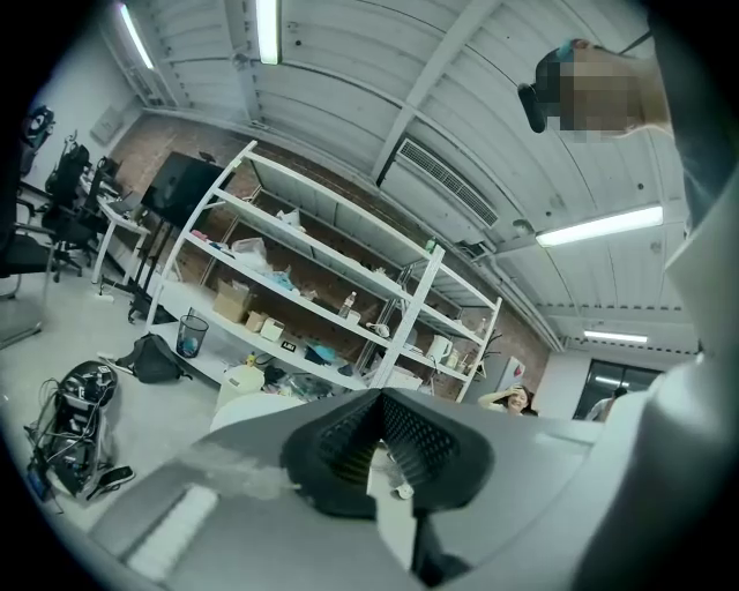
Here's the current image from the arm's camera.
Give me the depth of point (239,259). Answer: 3.5 ft
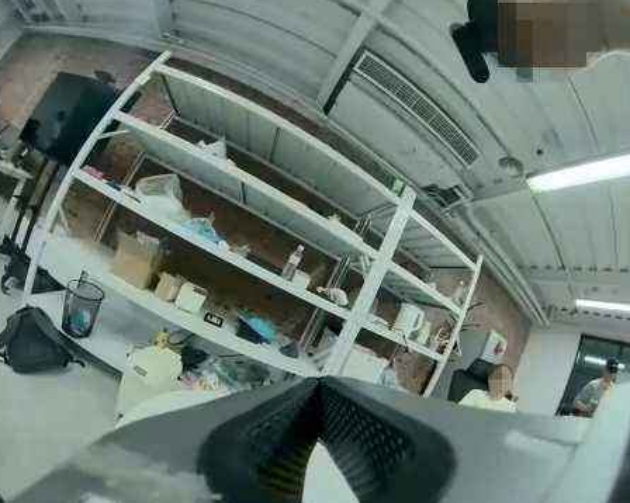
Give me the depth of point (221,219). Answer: 5.1 ft
